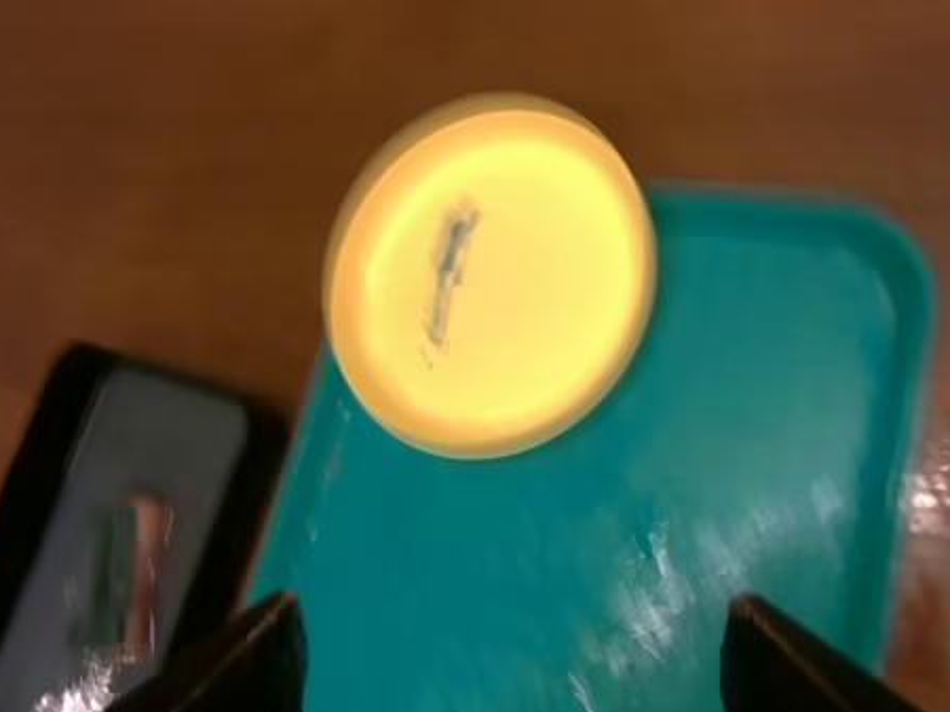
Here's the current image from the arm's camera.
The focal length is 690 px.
Prompt: What does the smeared plate at (490, 275) measure across?
Response: 187 mm

